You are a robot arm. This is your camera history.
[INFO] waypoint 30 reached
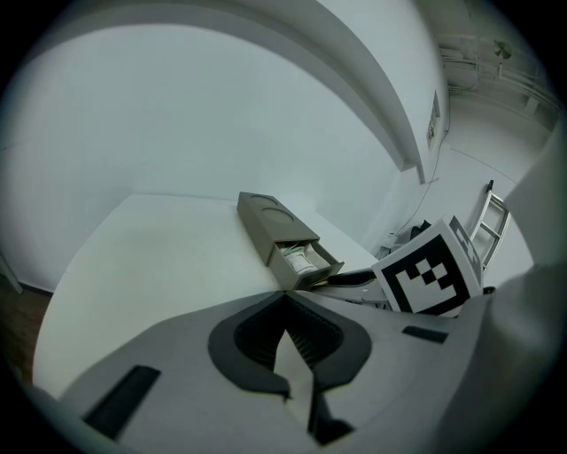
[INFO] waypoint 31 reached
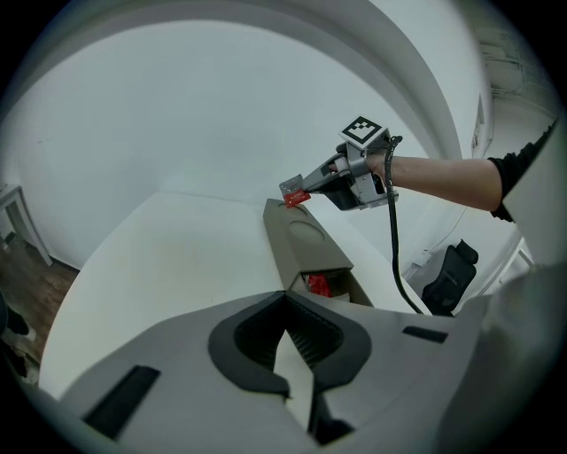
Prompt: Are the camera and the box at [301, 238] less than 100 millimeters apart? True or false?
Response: False.

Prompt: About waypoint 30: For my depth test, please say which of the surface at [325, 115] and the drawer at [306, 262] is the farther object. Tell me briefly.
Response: Looks like the surface at [325, 115].

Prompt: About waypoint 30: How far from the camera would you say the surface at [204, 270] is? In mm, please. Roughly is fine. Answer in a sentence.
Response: That's 200 millimeters.

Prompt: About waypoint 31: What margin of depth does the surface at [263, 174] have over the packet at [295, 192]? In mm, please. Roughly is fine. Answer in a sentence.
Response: The surface at [263, 174] is 138 millimeters farther back.

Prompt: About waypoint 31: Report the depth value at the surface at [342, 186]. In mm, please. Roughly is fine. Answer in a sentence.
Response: Its depth is about 249 millimeters.

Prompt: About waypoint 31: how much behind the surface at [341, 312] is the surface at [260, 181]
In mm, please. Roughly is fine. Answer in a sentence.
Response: The gap is 362 millimeters.

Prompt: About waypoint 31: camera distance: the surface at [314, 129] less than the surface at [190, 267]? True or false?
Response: False.

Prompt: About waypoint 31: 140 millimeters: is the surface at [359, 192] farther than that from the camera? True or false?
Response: True.

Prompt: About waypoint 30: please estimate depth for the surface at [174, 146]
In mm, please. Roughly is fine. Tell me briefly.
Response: About 303 millimeters.

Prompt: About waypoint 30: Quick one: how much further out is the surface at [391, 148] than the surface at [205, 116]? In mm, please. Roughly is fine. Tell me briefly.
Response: Roughly 441 millimeters.

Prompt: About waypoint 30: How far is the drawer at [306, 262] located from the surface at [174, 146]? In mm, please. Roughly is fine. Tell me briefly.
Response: Roughly 487 millimeters in a straight line.

